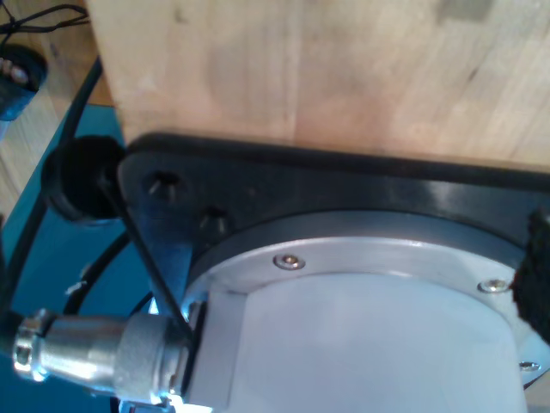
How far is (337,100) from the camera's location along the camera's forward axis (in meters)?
0.119

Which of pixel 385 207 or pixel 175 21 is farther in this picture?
pixel 385 207

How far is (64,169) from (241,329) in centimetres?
6.7

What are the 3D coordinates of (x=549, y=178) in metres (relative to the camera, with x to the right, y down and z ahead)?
(0.068, -0.008, 0.130)

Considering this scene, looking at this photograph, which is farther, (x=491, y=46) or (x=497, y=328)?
(x=497, y=328)

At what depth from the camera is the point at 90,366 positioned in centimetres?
14.6

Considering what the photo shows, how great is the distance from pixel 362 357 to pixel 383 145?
50 mm

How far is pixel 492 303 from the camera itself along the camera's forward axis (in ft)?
0.470

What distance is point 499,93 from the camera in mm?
112

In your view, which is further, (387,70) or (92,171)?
(92,171)

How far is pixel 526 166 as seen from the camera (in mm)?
128

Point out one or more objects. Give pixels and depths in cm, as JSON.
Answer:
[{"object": "wooden board", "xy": [326, 69], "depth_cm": 11.2}]

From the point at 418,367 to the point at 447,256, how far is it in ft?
0.092

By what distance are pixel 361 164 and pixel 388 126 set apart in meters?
0.012

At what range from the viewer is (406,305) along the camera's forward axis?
0.424 feet

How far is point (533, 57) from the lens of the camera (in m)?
0.104

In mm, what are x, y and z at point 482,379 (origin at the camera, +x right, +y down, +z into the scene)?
(49, 40, 125)

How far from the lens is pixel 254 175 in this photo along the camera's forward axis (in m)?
0.136
